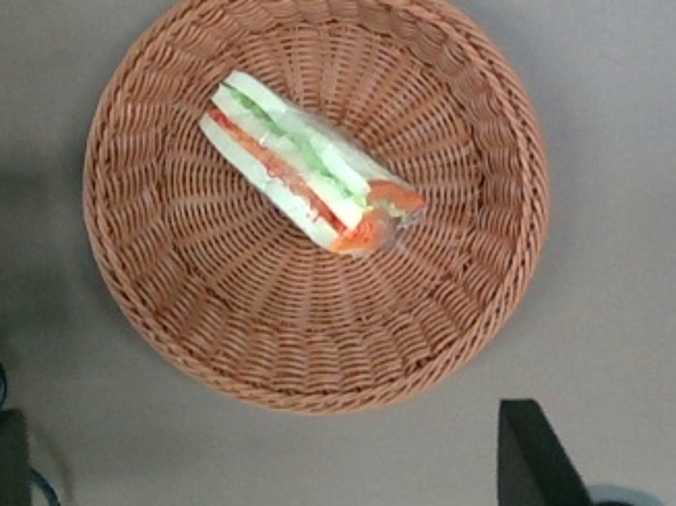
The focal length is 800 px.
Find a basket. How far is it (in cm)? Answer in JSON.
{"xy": [284, 325], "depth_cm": 56.9}
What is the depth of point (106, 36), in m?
0.544
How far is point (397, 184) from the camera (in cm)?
46.9
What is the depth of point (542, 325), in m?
0.581
